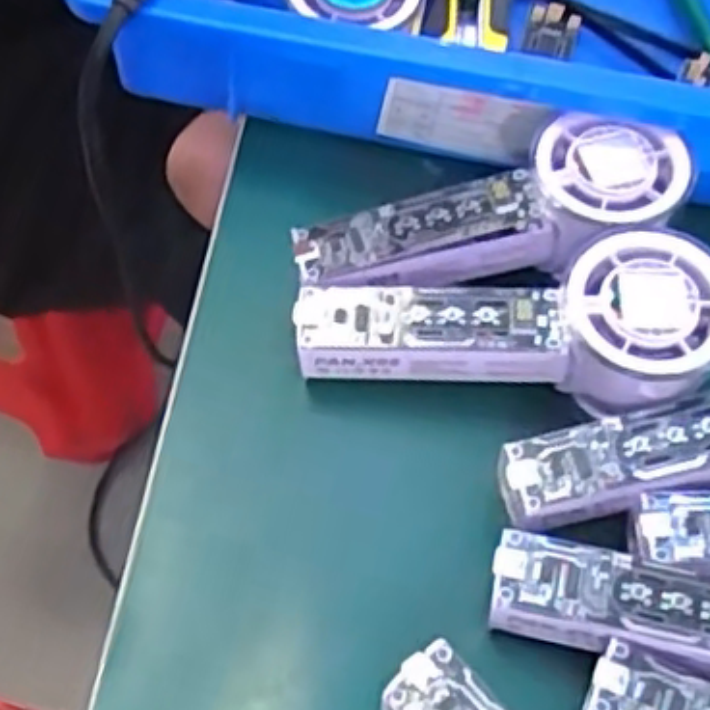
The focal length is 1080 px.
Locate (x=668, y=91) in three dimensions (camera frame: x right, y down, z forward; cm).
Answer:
(11.2, -9.5, 38.8)

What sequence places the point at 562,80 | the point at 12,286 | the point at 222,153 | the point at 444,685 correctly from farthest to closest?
the point at 12,286 → the point at 222,153 → the point at 562,80 → the point at 444,685

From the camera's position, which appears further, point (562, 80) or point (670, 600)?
point (562, 80)

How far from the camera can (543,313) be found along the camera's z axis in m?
0.379

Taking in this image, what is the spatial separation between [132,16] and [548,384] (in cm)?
20.8

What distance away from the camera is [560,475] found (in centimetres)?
36.3

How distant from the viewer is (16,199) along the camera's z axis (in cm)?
66.6

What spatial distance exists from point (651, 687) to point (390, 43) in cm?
23.4

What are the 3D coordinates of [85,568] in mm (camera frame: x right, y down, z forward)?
(-301, 236, 1215)

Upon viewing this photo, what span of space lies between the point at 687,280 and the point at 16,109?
1.301 feet

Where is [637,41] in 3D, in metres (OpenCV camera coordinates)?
(0.132, -0.148, 0.504)

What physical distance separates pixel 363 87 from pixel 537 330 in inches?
4.85

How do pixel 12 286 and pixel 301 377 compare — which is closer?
pixel 301 377

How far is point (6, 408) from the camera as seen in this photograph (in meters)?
1.155

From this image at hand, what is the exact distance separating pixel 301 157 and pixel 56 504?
83.3 cm

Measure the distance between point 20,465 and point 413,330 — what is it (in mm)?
910

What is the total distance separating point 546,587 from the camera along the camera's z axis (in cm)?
34.3

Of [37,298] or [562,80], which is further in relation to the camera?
[37,298]

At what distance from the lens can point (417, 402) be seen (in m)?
0.408

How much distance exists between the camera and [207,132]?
0.604 metres

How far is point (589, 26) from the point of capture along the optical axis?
19.78 inches

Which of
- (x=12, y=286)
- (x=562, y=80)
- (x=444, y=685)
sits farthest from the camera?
(x=12, y=286)

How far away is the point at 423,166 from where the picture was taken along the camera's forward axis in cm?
46.6
